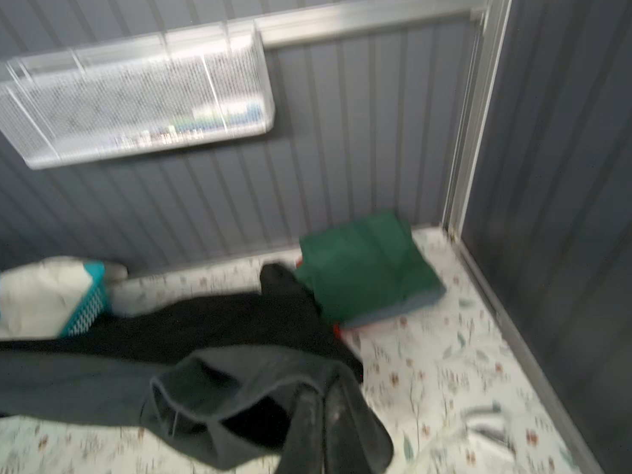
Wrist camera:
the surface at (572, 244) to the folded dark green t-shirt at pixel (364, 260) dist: 0.32 metres
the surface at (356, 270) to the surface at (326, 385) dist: 0.47 metres
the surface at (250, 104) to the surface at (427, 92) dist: 0.34 metres
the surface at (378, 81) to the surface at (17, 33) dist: 0.59 metres
